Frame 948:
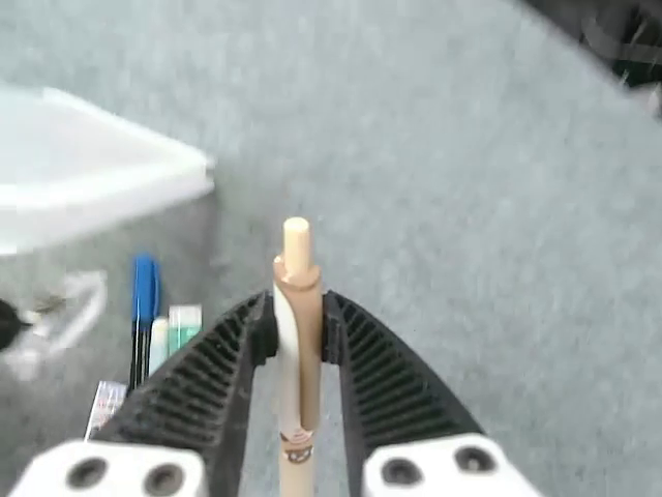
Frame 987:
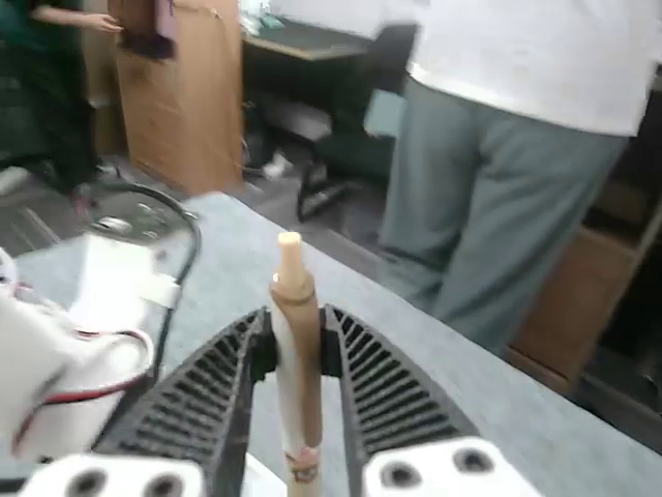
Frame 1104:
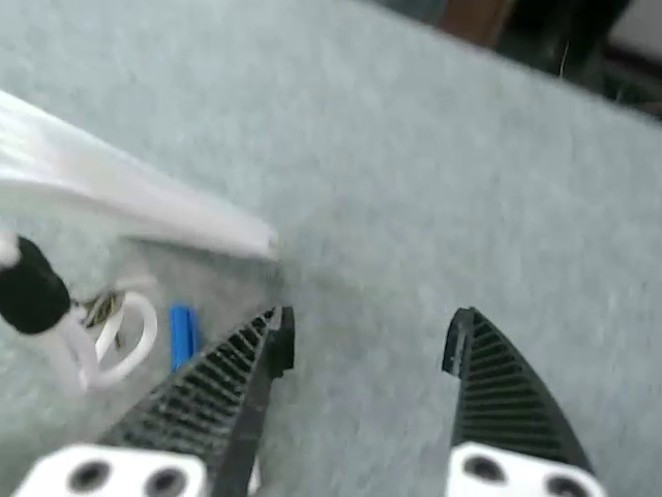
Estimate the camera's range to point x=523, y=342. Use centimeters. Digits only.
30.4
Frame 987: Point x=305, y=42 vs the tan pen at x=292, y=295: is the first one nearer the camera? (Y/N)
N
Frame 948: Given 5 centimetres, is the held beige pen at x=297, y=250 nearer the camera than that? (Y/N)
N
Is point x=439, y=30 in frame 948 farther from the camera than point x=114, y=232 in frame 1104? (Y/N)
Y
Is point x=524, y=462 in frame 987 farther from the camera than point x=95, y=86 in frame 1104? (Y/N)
Y
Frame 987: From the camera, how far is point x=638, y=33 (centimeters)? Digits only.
52.2
